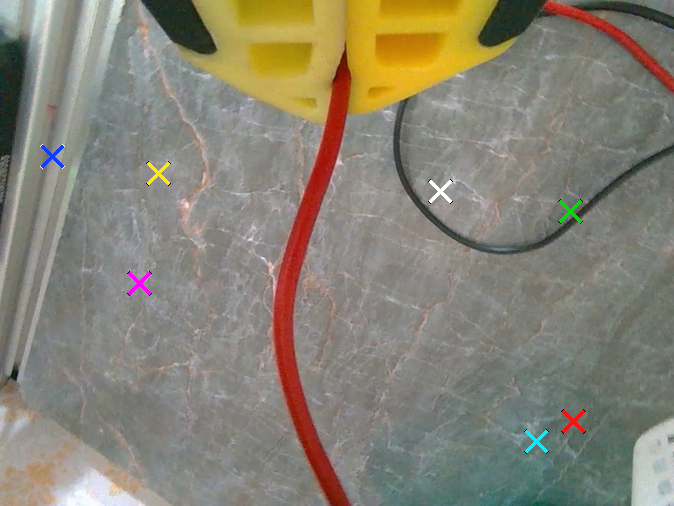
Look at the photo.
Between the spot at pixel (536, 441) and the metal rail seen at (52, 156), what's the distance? 36.3 cm
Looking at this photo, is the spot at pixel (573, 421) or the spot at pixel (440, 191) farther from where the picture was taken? the spot at pixel (573, 421)
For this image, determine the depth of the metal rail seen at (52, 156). 27.1 cm
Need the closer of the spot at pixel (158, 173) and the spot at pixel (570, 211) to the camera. the spot at pixel (570, 211)
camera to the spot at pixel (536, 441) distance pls 25.9 cm
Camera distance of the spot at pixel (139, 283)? 30.1 cm
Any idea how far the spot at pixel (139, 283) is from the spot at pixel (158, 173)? 9.2 cm
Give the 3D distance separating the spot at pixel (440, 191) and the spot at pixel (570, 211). 6.1 cm
